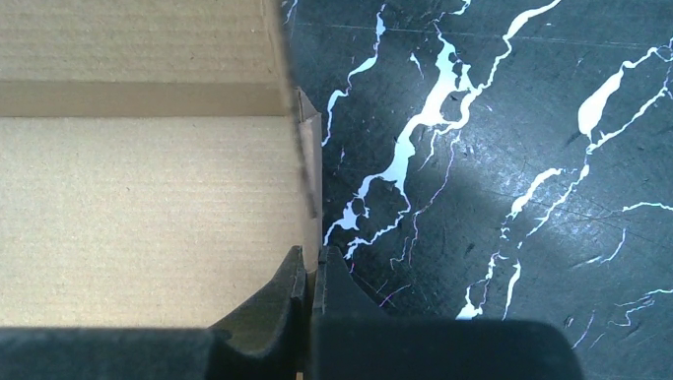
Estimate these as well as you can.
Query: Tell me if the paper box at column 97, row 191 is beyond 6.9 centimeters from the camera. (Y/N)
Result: Y
